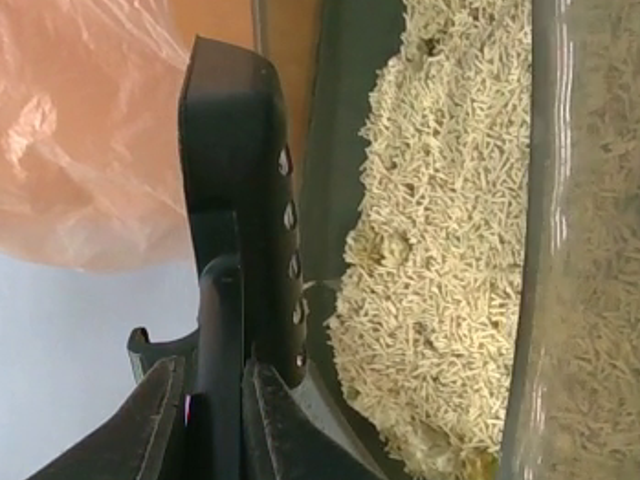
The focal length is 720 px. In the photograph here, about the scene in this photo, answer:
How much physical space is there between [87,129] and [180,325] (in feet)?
1.748

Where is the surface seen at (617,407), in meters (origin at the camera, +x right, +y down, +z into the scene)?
(0.061, 0.035, 0.157)

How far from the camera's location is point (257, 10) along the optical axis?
1.078 feet

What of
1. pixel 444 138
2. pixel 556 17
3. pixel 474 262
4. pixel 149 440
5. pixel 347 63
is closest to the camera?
pixel 149 440

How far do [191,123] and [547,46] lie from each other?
82mm

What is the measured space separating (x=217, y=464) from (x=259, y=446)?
1.8 cm

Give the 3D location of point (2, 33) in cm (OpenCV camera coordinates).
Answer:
(-14.2, -9.3, 31.2)

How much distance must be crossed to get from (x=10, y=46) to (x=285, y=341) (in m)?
0.211

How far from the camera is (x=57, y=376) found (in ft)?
2.673

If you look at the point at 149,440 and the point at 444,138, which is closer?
the point at 149,440

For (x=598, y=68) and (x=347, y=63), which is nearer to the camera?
(x=598, y=68)

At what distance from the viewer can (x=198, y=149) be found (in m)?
0.178

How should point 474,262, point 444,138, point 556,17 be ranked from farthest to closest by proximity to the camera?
point 444,138 > point 474,262 > point 556,17

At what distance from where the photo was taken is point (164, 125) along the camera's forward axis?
35.3 centimetres

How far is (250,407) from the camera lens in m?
0.111

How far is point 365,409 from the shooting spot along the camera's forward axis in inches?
14.88

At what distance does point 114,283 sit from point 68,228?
1.408ft

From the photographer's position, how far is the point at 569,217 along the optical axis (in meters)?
0.147

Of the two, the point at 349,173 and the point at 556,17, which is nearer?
the point at 556,17

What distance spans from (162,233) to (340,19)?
15.5cm

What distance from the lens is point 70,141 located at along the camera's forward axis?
0.339 m

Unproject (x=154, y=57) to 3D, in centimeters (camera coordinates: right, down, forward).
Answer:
(-7.8, -8.6, 33.8)

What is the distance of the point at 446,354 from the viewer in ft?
1.071
